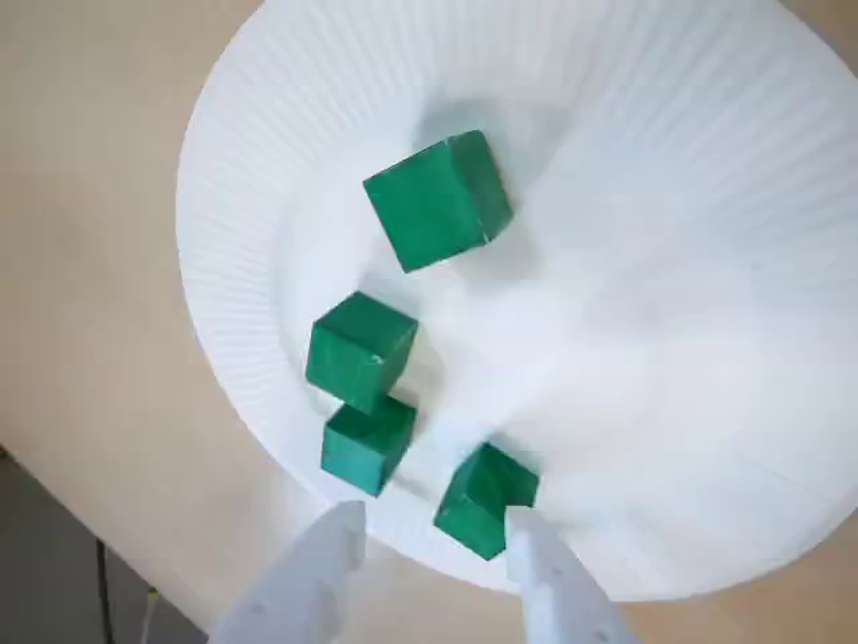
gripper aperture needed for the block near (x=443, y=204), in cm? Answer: Approximately 2.7 cm
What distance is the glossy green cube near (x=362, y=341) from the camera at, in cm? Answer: Approximately 11.7 cm
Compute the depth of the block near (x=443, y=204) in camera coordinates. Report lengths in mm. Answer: Approximately 91 mm
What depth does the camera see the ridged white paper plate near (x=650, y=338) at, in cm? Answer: Approximately 10.9 cm
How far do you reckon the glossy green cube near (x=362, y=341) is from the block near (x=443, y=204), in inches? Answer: Approximately 1.6 in
